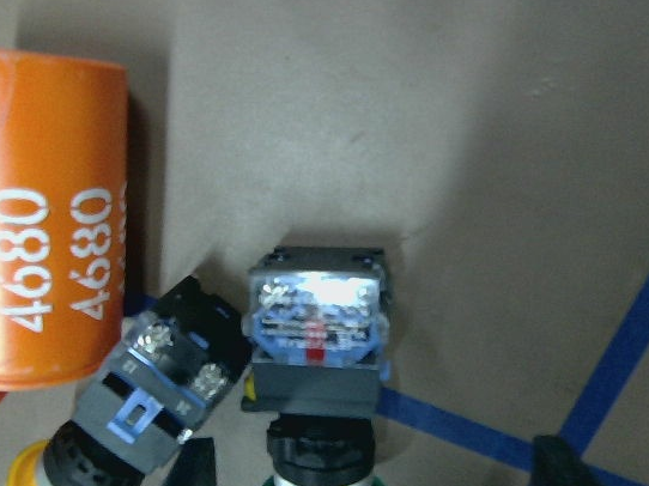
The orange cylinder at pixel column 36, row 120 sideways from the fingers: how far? left by 78 millimeters
